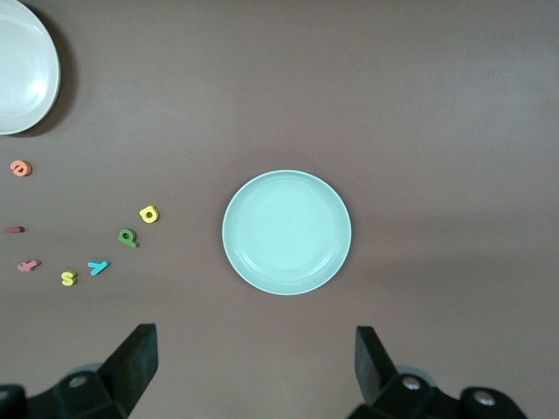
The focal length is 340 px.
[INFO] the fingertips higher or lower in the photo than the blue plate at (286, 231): lower
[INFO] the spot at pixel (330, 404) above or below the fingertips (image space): below
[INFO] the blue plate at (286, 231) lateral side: right
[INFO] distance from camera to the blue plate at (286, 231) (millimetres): 542
